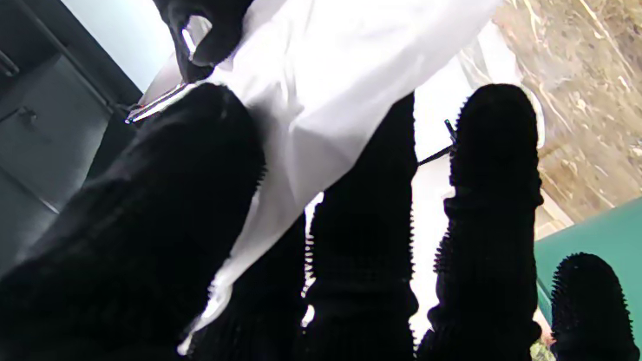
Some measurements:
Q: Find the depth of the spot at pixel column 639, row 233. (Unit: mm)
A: About 407 mm.
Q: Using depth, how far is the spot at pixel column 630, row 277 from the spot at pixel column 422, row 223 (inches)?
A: Around 32.8 in, point to point.
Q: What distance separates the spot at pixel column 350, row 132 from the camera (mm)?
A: I'd say 104 mm.
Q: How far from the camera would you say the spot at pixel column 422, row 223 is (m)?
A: The spot at pixel column 422, row 223 sits about 1.216 m away.
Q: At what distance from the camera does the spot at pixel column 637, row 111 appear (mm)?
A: It's about 391 mm away.
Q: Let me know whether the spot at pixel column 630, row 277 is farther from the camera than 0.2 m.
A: yes
